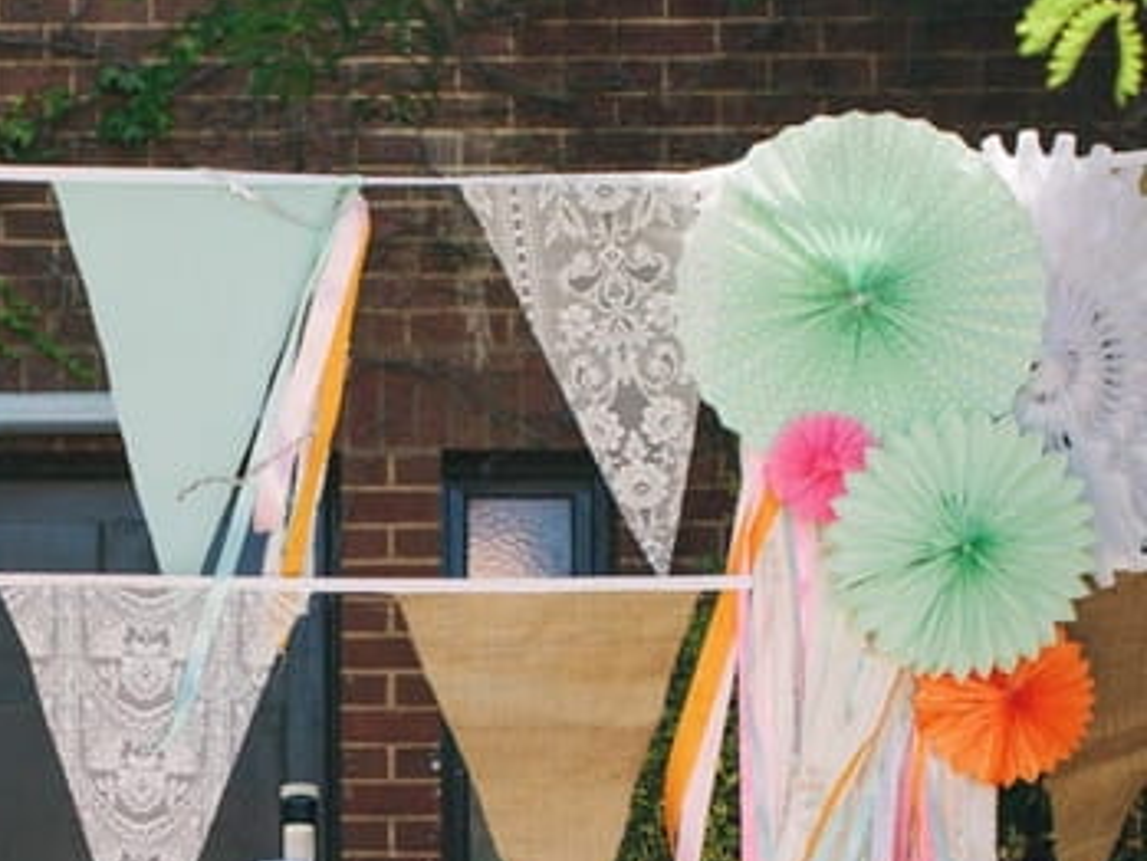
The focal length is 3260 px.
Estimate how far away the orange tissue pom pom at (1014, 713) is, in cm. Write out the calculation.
Edges: (918, 742), (1094, 691)
Actual span ≈ 24.4 cm
Span in pixels = √((1094 - 918)² + (742 - 691)²) = 183 px
Distance = focal length × actual span / span in pixels = 3260 × 24.4 / 183 = 434.7 cm
